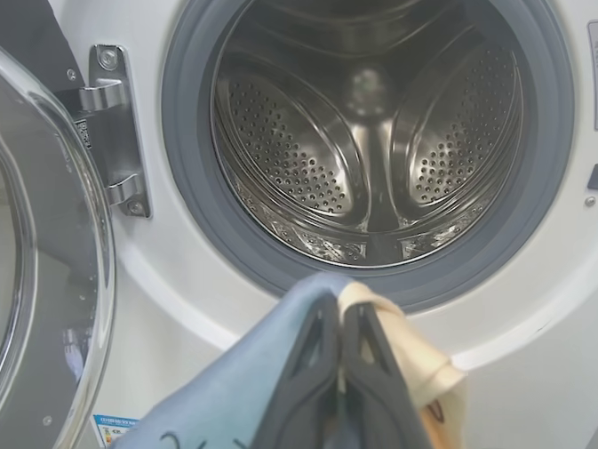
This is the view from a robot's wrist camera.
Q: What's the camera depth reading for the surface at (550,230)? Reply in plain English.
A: The depth at the surface at (550,230) is 14.0 inches.
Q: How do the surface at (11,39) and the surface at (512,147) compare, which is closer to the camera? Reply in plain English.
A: Looking at the surface at (11,39) and the surface at (512,147), the camera sits closer to the surface at (11,39).
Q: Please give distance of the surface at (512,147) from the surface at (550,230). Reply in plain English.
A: Between the surface at (512,147) and the surface at (550,230), the distance is 3.2 inches.
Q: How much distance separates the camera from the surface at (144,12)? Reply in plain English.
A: The depth at the surface at (144,12) is 12.5 inches.
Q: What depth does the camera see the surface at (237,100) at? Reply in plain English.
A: The surface at (237,100) appears at a camera distance of 14.6 inches.
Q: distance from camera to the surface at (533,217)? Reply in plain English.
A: The depth of the surface at (533,217) is 13.8 inches.
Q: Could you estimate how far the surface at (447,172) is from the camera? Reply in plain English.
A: The surface at (447,172) is at a depth of 14.8 inches.
